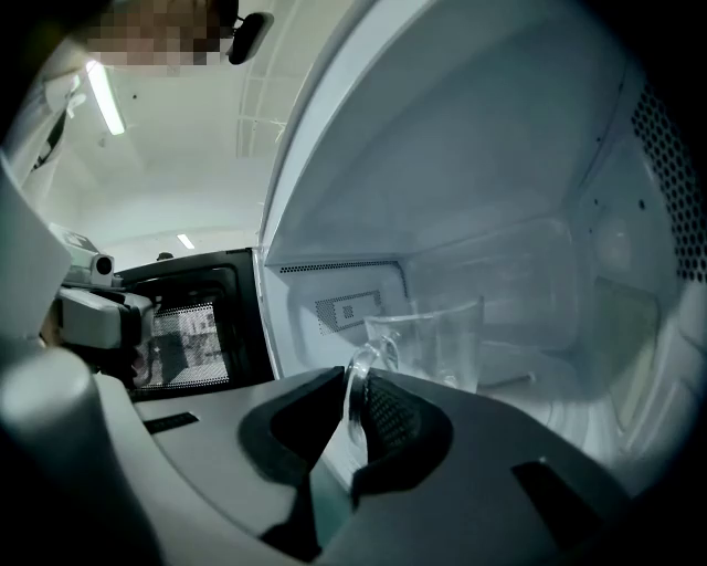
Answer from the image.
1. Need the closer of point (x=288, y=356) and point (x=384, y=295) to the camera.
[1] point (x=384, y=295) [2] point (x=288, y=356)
2
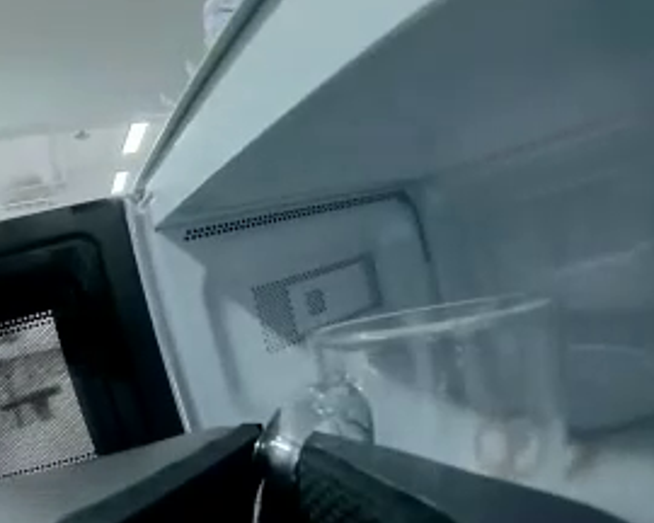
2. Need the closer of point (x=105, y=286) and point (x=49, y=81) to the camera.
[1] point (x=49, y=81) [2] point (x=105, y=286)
2
